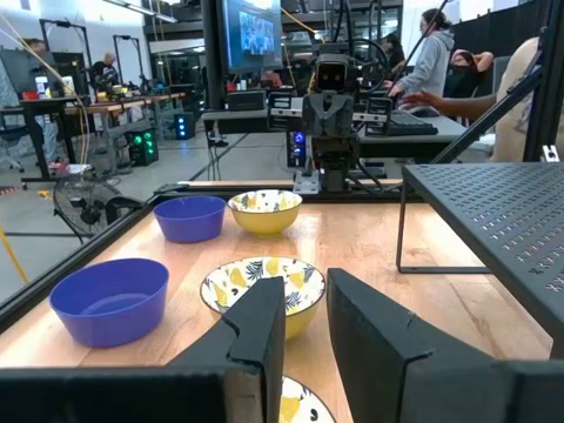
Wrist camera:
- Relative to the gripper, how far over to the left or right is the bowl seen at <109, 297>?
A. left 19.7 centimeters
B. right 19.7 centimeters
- A. left 19.7 centimeters
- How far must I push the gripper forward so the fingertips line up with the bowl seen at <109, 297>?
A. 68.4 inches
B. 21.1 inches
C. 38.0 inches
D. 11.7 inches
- D. 11.7 inches
